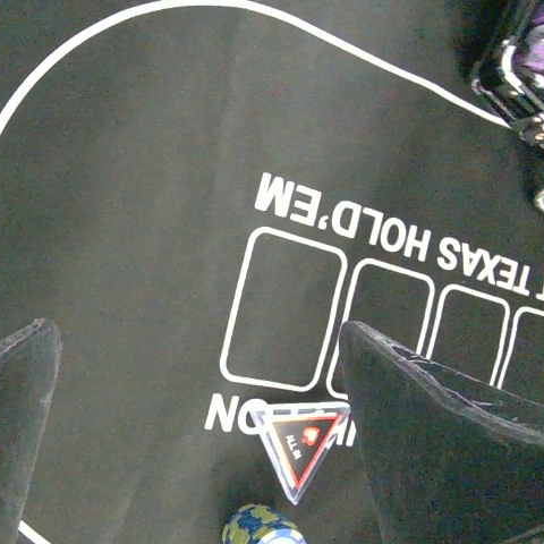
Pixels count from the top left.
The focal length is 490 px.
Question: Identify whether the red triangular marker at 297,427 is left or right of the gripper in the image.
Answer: Right

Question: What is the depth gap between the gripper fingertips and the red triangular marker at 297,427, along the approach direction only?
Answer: ~1.4 inches

